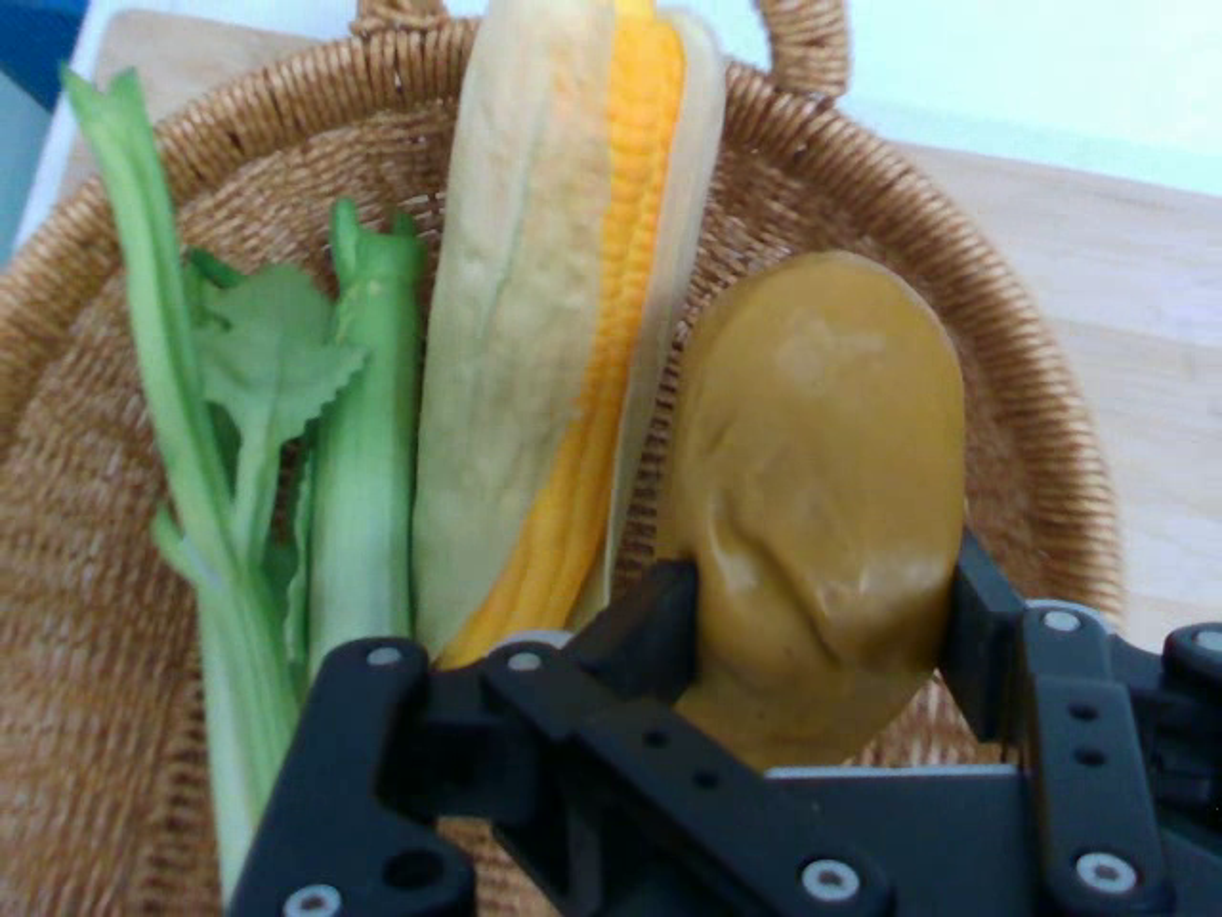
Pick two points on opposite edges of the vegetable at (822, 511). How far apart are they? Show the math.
Physical size ≈ 4.7 cm
Edge pixels: (661, 511), (965, 511)
Size in pixels = 965 - 661 = 304 px
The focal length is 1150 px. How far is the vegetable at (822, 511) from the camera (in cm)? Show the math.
Distance = focal length * physical size / size in pixels = 1150 * 4.7 / 304 = 17.8 cm
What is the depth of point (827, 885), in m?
0.093
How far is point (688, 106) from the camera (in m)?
0.224
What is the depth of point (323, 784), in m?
0.115
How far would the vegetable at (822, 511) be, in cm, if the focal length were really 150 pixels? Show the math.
Distance = focal length * physical size / size in pixels = 150 * 4.7 / 304 = 2.3 cm
